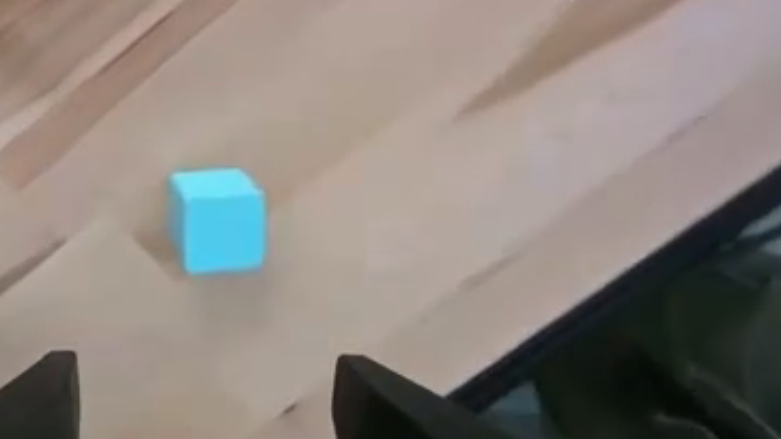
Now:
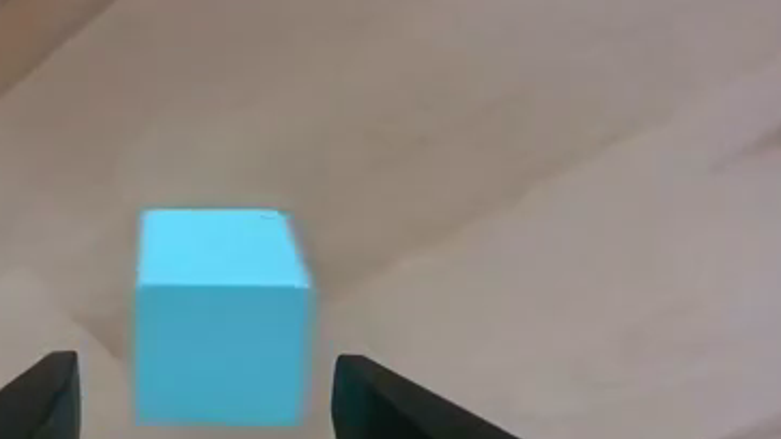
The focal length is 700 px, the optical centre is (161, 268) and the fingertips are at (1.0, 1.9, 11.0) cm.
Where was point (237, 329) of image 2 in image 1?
[234, 216]
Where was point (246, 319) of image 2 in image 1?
[238, 211]
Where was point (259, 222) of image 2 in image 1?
[233, 171]
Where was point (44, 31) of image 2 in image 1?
[123, 84]
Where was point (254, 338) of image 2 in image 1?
[242, 220]
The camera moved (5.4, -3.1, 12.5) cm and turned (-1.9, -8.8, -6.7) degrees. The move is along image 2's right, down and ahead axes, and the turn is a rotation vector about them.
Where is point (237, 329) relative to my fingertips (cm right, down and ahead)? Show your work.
Match in image 1: (234, 216)
Lens distortion: small
With the camera's turn undone = (234, 216) rotated by (1.9, 8.8, 6.7) degrees = (353, 206)
Parallax in y = 206 - 329 = -123 px
Pixels from centre = 206 - 268 = -62 px
Depth = (focal length * move down - pixels from centre * move ahead) / parallax = (700 * (-3.1) - (-62) * 12.5) / (-123) = (-2170 - (-775)) / (-123) = -1395 / (-123) = 11.3 cm
Right of the camera = (x - centre x) * depth / focal length = (237 - 161) * 11.3 / 700 = 1.2 cm
Down from the camera = (y - centre y) * depth / focal length = (329 - 268) * 11.3 / 700 = 1.0 cm
Offset = (right, down, depth) - fingertips = (1.2, 1.0, 11.3) - (1.0, 1.9, 11.0) = (0.2, -0.9, 0.3) cm
Between the fingers? maybe
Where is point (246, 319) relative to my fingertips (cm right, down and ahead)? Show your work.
Match in image 1: (238, 211)
Lens distortion: small
With the camera's turn undone = (238, 211) rotated by (1.9, 8.8, 6.7) degrees = (358, 202)
Parallax in y = 202 - 319 = -117 px
Pixels from centre = 202 - 268 = -66 px
Depth = (focal length * move down - pixels from centre * move ahead) / parallax = (700 * (-3.1) - (-66) * 12.5) / (-117) = (-2170 - (-825)) / (-117) = -1345 / (-117) = 11.5 cm
Right of the camera = (x - centre x) * depth / focal length = (246 - 161) * 11.5 / 700 = 1.4 cm
Down from the camera = (y - centre y) * depth / focal length = (319 - 268) * 11.5 / 700 = 0.8 cm
Offset = (right, down, depth) - fingertips = (1.4, 0.8, 11.5) - (1.0, 1.9, 11.0) = (0.4, -1.1, 0.5) cm
Between the fingers? maybe
